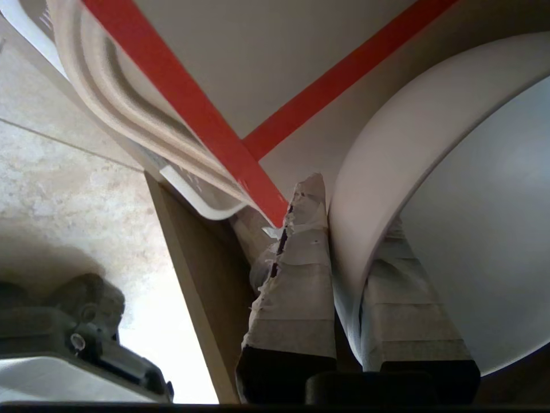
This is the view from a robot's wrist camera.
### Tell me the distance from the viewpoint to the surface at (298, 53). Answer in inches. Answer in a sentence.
The surface at (298, 53) sits 4.4 inches from the camera.

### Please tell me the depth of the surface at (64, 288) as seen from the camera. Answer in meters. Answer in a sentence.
The range from the camera to the surface at (64, 288) is 0.658 meters.

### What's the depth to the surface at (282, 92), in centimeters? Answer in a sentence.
The camera is separated from the surface at (282, 92) by 11.7 centimeters.

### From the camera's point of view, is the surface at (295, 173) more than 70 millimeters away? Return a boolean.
True

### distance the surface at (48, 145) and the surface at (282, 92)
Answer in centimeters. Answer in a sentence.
The vector from the surface at (48, 145) to the surface at (282, 92) has a length of 56.0 centimeters.

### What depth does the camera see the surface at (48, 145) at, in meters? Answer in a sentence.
The range from the camera to the surface at (48, 145) is 0.567 meters.

